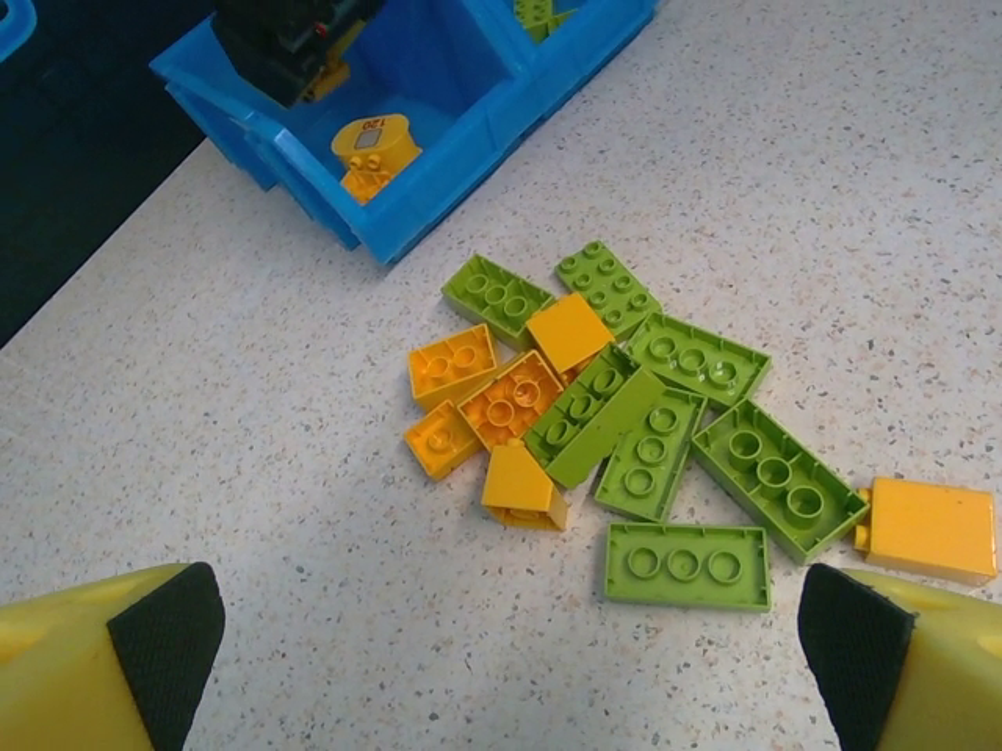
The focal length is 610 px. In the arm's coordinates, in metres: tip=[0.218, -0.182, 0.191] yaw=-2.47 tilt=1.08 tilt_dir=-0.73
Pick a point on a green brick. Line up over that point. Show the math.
Green brick: at (659, 564)
Spot straight below the gripper: (649, 706)
Error right in the picture ≈ 0.012 m
Error up in the picture ≈ 0.050 m
Picture right, in the arm's axes = (cos(yaw), sin(yaw)) = (cos(-2.47), sin(-2.47)) = (-0.783, -0.622)
Picture up, in the arm's axes = (-sin(yaw), cos(yaw)) = (0.622, -0.783)
Move = error right · picture right + error up · picture up = 0.012 · (-0.783, -0.622) + 0.050 · (0.622, -0.783) = (0.022, -0.047) m
Goal = tip + move = (0.218, -0.182) + (0.022, -0.047) = (0.240, -0.229) m
Length of the move = √(0.022² + (-0.047)²) = 0.052 m
Already lined up (within 0.02 m)? 0.052 ≥ 0.02, so no
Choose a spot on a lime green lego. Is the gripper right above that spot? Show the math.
Lime green lego: at (645, 468)
Spot straight below the gripper: (649, 706)
Error right in the picture ≈ 0.011 m
Error up in the picture ≈ 0.092 m
Picture right, in the arm's axes = (cos(yaw), sin(yaw)) = (cos(-2.47), sin(-2.47)) = (-0.783, -0.622)
Picture up, in the arm's axes = (-sin(yaw), cos(yaw)) = (0.622, -0.783)
Move = error right · picture right + error up · picture up = 0.011 · (-0.783, -0.622) + 0.092 · (0.622, -0.783) = (0.049, -0.079) m
Goal = tip + move = (0.218, -0.182) + (0.049, -0.079) = (0.267, -0.261) m
Length of the move = √(0.049² + (-0.079)²) = 0.093 m
Lined up (within 0.02 m)? 0.093 ≥ 0.02, so no
